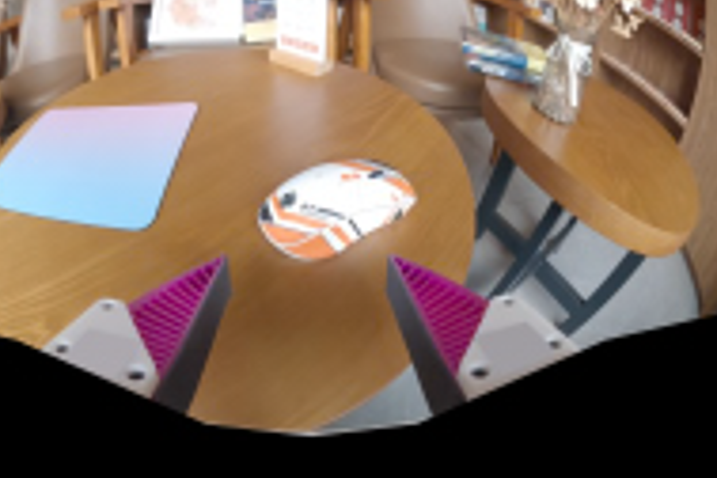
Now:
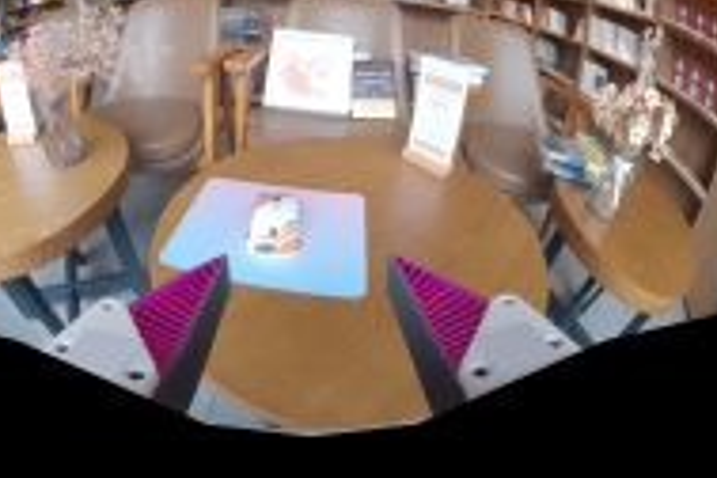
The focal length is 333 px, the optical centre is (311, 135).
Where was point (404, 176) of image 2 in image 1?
[267, 81]
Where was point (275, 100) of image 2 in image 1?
[162, 36]
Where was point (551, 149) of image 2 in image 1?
[477, 43]
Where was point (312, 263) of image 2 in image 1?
[106, 186]
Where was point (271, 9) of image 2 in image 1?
out of view
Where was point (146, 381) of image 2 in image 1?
on the gripper
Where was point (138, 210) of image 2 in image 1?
hidden
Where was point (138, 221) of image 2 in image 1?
hidden
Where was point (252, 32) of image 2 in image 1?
out of view
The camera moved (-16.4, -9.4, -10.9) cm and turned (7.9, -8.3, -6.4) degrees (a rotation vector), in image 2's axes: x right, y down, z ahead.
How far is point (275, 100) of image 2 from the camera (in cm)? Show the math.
In image 1: (162, 36)
Lens distortion: too large to triangulate
Depth by eye ≈ 111.3 cm
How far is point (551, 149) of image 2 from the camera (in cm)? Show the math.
In image 1: (477, 43)
Lens distortion: too large to triangulate
Depth by eye ≈ 63.8 cm
